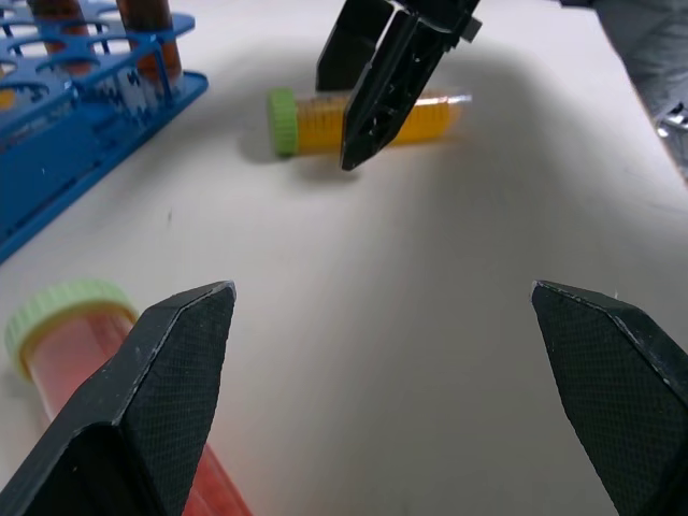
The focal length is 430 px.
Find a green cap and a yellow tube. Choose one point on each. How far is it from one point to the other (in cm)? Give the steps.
Green cap: pixel (281, 99), depth ≈ 21.8 cm
Yellow tube: pixel (306, 126), depth ≈ 22.4 cm
Offset in the image plane ≈ 1.8 cm
Depth offset = 22.4 - 21.8 = 0.6 cm
Straight-line distance = √(offset in the image plane² + depth offset²) = √(1.8² + 0.6²) = 1.9 cm
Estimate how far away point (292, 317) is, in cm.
15.3
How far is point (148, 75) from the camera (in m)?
0.247
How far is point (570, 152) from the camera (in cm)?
24.8
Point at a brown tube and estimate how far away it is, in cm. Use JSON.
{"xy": [142, 15], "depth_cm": 23.8}
